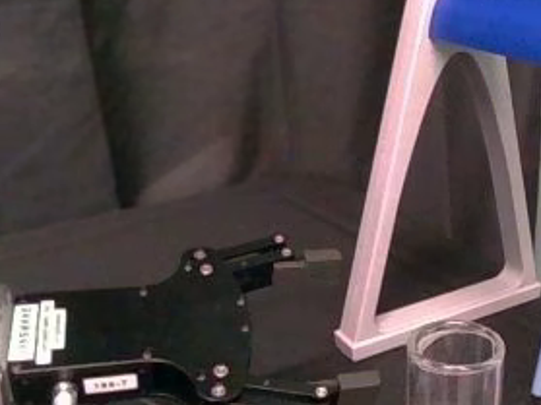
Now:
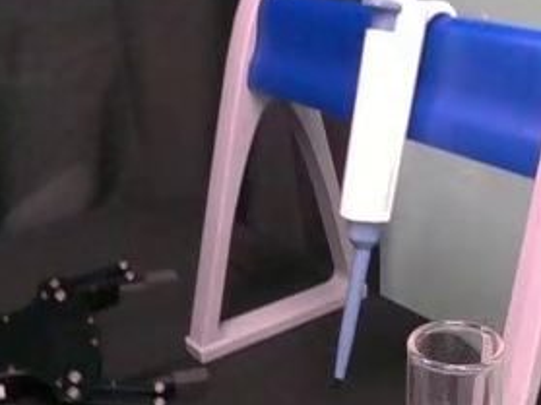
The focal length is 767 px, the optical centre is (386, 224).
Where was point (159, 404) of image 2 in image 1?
out of view
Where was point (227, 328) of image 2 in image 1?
[383, 323]
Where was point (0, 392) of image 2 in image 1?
[132, 382]
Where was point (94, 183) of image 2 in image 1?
[236, 157]
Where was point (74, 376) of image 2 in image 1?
[220, 370]
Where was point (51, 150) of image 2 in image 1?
[195, 118]
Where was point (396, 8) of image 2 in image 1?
out of view
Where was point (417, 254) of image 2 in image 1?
out of view
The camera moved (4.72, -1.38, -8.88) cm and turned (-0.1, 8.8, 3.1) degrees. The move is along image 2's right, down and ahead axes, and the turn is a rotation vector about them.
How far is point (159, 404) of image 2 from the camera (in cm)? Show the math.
In image 1: out of view, so can't triangulate
Depth ≈ 40.3 cm
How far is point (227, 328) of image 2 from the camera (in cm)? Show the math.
In image 1: (383, 323)
Lens distortion: small
Without the rotation = (383, 323) rotated by (0.1, -8.8, -3.1) degrees = (270, 326)
Parallax in x = 270 - 227 = 43 px
Pixels from centre = 270 - 386 = -116 px
Depth = (focal length * move right - pixels from centre * move ahead) / parallax = (767 * 4.72 - (-116) * (-8.88)) / 43 = (3620.24 - 1030.08) / 43 = 2590.16 / 43 = 60.2 cm
